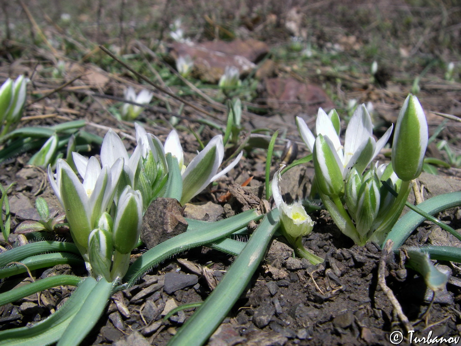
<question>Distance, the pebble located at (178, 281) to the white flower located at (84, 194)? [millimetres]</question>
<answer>Just about 39 millimetres.</answer>
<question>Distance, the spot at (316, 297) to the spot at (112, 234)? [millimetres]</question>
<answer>Just about 61 millimetres.</answer>
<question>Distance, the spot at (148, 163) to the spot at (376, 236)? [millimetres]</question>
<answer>Just about 76 millimetres.</answer>
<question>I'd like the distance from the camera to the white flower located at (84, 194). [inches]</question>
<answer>Around 5.0 inches.</answer>
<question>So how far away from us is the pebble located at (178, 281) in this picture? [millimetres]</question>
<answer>Maybe 138 millimetres.</answer>
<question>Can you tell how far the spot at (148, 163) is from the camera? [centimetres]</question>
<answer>Its depth is about 14.8 centimetres.</answer>
